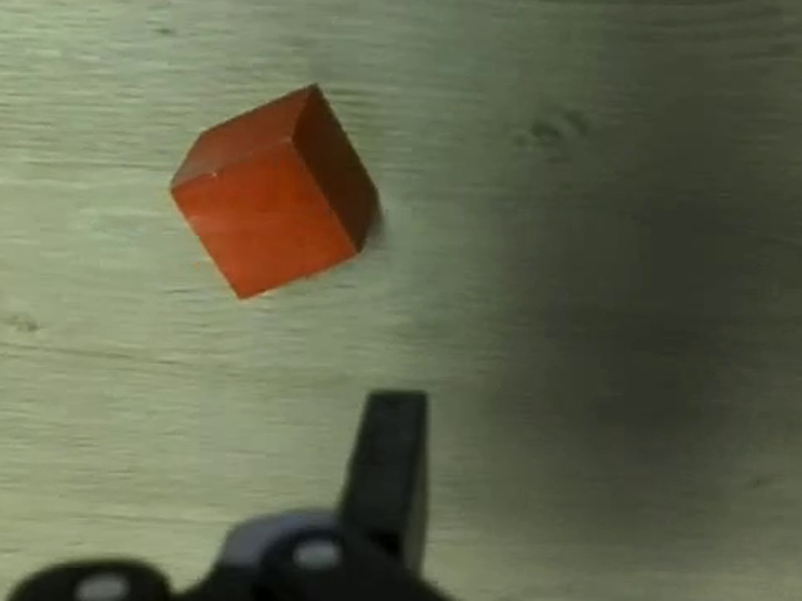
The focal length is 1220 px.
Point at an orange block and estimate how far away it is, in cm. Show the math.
Location: (273, 190)
Endpoints: (198, 235), (355, 156)
Apparent size = sqrt((355 - 198)^2 + (235 - 156)^2) = 176 px
Real size: about 5.0 cm
Depth = focal length * real size / apparent size = 1220 * 5.0 / 176 = 34.7 cm
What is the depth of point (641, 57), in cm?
34.4
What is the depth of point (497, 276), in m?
0.38
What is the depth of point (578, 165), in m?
0.36
